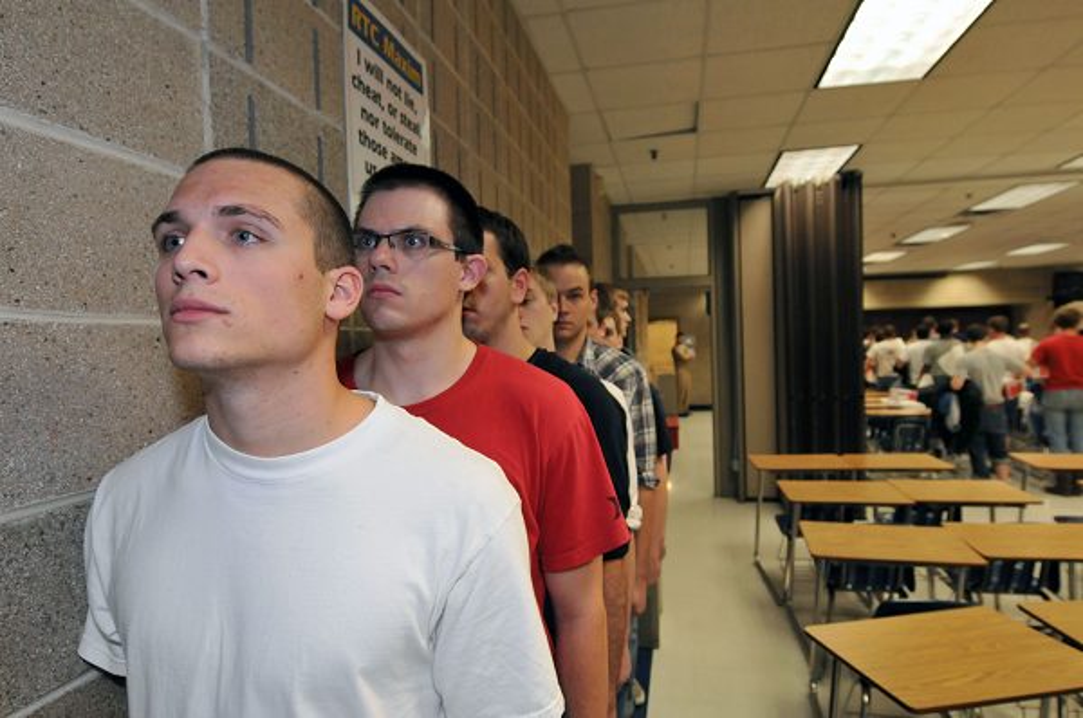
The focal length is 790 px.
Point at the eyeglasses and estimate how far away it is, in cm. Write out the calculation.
Pixel: (401, 242)
Endpoints: (354, 240), (464, 249)
Size in the image = √((464 - 354)² + (249 - 240)²) = 110 px
Physical size ≈ 15.9 cm
Distance = focal length · physical size / size in the image = 790 · 15.9 / 110 = 114.2 cm
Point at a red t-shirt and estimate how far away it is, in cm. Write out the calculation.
Pixel: (531, 455)
Endpoints: (351, 358), (607, 549)
Size in the image = √((607 - 351)² + (549 - 358)²) = 319 px
Physical size ≈ 45.4 cm
Distance = focal length · physical size / size in the image = 790 · 45.4 / 319 = 112.4 cm
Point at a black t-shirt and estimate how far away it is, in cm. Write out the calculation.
Pixel: (598, 419)
Endpoints: (542, 349), (627, 551)
Size in the image = √((627 - 542)² + (551 - 349)²) = 219 px
Physical size ≈ 38.2 cm
Distance = focal length · physical size / size in the image = 790 · 38.2 / 219 = 137.8 cm
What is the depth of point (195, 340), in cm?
79.9
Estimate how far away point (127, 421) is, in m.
0.948
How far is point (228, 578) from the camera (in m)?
0.821
